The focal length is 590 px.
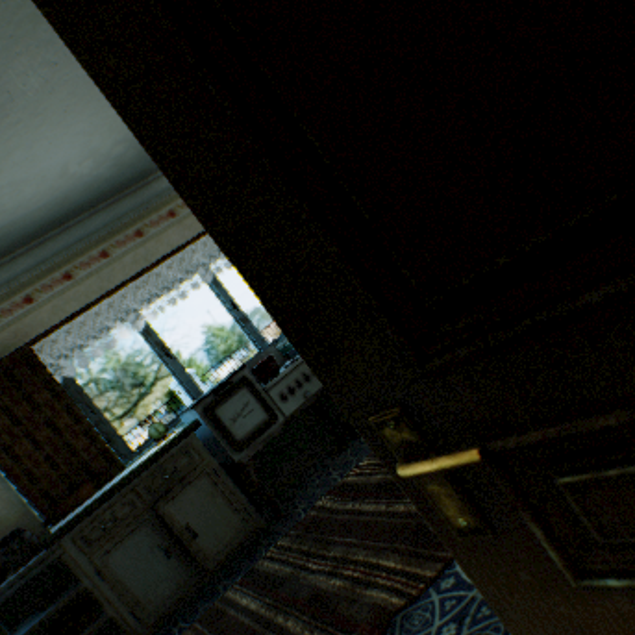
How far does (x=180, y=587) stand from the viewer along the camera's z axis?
172 inches

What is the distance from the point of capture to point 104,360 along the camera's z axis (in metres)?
71.6

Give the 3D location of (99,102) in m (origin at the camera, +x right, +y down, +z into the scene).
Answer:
(-1.44, -1.37, 4.04)

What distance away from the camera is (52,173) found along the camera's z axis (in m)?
4.42

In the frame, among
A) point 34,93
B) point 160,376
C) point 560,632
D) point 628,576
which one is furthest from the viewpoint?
point 160,376

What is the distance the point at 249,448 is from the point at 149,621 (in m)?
1.56

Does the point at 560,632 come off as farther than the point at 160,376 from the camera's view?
No

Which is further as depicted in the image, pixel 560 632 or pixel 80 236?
pixel 80 236

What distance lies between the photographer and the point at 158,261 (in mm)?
5701

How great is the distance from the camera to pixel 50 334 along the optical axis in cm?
510

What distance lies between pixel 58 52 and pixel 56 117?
23.6 inches

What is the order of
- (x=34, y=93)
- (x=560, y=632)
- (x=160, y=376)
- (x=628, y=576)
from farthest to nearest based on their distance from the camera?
(x=160, y=376) > (x=34, y=93) > (x=560, y=632) > (x=628, y=576)

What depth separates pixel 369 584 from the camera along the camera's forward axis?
2.88 meters

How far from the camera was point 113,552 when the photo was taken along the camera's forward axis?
4.25 metres

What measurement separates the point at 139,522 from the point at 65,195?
8.84 feet

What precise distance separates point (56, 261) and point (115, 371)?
70623 millimetres

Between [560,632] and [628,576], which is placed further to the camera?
[560,632]

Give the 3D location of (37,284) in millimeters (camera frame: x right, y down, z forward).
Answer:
(-2505, -270, 5277)

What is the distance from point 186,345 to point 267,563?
72.7 metres

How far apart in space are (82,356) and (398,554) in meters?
73.6

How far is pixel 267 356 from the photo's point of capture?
19.3 ft

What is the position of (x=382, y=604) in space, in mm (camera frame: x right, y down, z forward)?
(293, 1325, 2587)

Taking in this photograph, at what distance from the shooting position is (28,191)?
14.4ft
